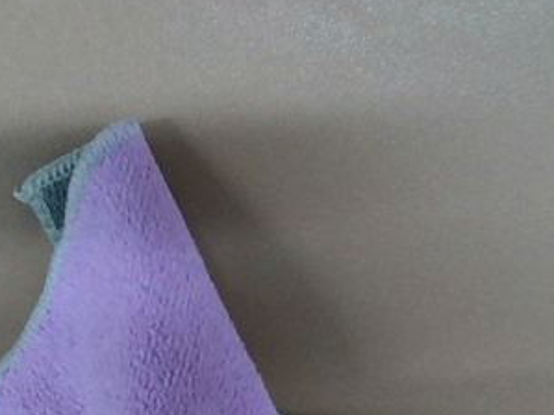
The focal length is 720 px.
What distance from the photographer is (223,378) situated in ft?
0.552

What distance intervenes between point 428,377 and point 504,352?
22 mm

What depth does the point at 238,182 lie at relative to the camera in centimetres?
19.5

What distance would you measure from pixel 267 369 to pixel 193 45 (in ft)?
0.303

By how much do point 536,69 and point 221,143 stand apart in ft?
0.272

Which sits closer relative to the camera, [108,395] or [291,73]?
[108,395]

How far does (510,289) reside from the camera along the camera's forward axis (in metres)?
0.200

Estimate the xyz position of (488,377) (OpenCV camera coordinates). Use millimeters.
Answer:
(61, 49, 205)

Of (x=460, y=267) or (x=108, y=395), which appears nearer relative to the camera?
(x=108, y=395)

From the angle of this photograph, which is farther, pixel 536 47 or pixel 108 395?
pixel 536 47

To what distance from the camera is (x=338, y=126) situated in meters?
0.192

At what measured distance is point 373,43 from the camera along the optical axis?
188mm

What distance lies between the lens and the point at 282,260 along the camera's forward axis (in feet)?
0.654

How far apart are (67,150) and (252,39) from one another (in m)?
0.058

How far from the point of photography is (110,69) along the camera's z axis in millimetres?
190

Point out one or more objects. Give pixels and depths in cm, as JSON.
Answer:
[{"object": "towel", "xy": [145, 386], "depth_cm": 16.2}]

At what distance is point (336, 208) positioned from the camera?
0.644 ft

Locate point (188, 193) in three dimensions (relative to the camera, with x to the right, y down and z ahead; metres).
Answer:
(-0.024, -0.004, 0.196)
